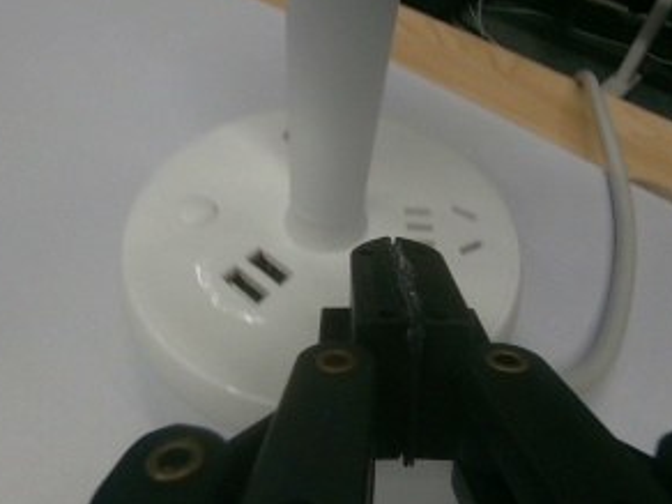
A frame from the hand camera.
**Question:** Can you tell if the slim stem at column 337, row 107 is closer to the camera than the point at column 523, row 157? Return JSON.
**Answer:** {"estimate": true}

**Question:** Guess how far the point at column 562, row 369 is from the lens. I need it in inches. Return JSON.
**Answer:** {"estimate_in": 6.2}

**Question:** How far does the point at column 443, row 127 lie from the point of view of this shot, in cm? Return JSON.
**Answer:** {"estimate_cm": 23.2}

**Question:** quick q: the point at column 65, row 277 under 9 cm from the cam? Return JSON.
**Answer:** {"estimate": false}

